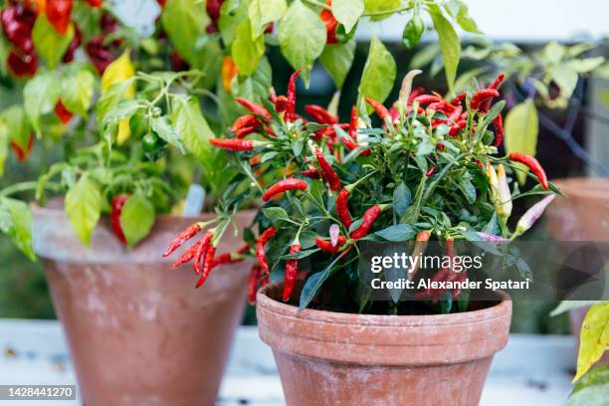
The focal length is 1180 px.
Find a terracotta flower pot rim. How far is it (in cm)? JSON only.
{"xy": [377, 318], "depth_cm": 78.2}
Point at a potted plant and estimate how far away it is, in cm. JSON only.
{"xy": [361, 209], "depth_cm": 85.9}
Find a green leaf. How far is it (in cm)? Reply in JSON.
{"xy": [447, 44], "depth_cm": 87.0}
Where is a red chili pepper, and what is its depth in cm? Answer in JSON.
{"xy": [291, 272], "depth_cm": 81.2}
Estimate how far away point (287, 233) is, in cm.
85.9
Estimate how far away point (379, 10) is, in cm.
89.0
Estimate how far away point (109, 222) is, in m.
1.018
